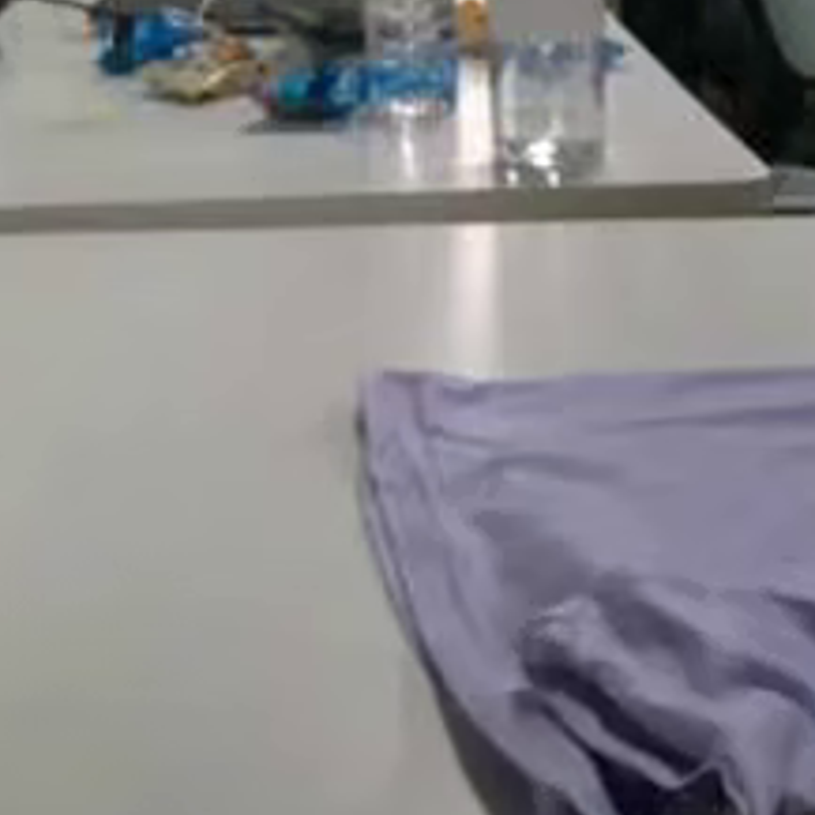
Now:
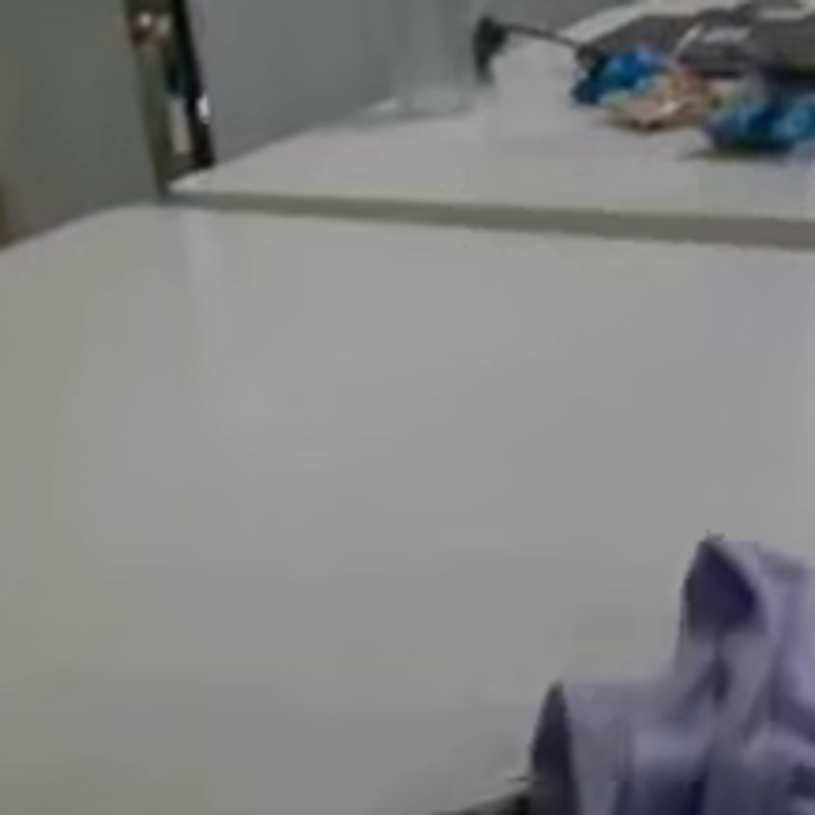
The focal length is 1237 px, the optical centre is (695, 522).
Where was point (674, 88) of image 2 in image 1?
[215, 55]
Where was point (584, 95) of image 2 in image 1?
[112, 66]
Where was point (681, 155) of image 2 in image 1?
[237, 130]
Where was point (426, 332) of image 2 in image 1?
[37, 355]
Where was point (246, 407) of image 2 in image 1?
out of view
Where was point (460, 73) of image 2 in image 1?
out of view
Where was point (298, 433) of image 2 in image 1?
out of view
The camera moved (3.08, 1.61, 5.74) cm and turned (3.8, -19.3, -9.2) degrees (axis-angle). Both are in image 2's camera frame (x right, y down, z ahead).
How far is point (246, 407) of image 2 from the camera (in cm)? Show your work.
In image 1: out of view, so can't triangulate
Depth by eye ~ 41.0 cm
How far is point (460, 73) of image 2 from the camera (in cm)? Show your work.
In image 1: out of view, so can't triangulate
Depth by eye ~ 90.8 cm
